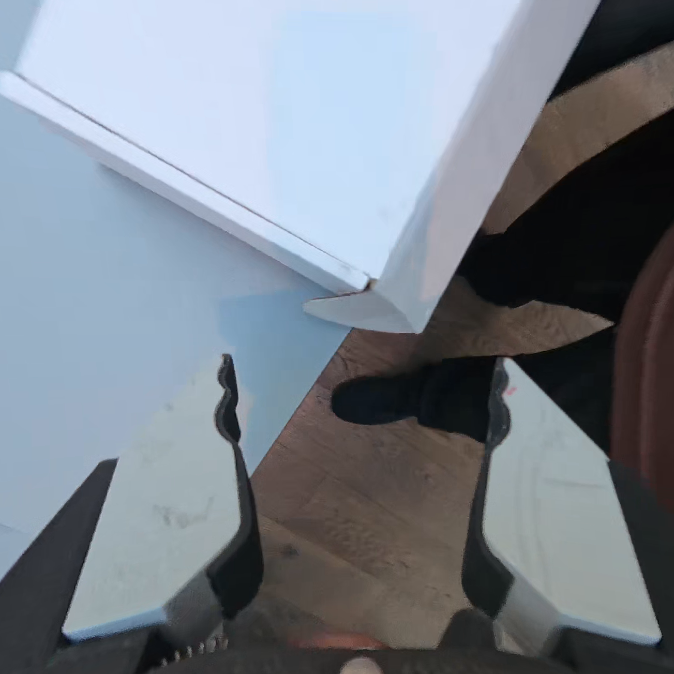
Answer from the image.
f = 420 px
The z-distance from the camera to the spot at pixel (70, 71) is 12.0 centimetres.
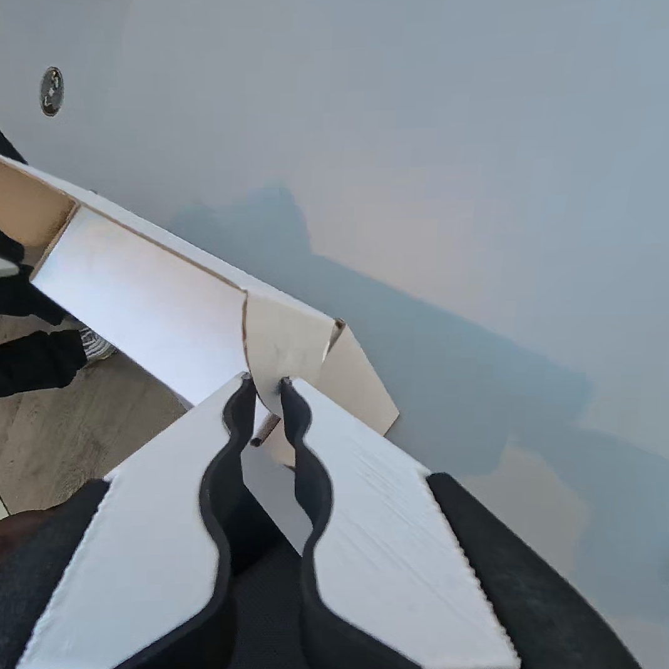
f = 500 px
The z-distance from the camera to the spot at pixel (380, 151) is 27.4 centimetres.
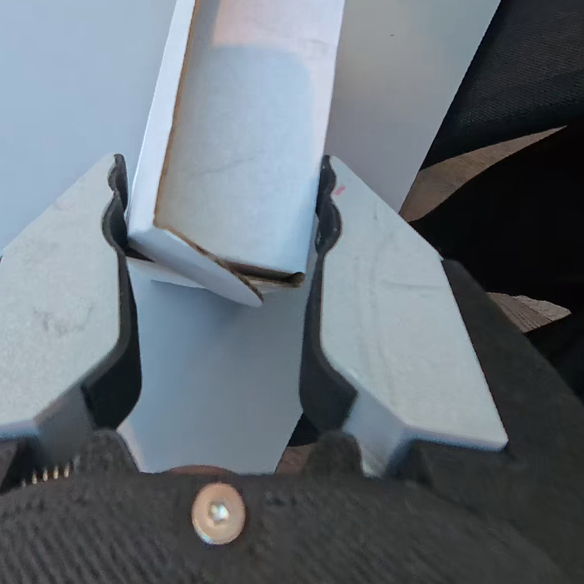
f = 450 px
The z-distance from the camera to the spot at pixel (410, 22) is 25.2 centimetres.
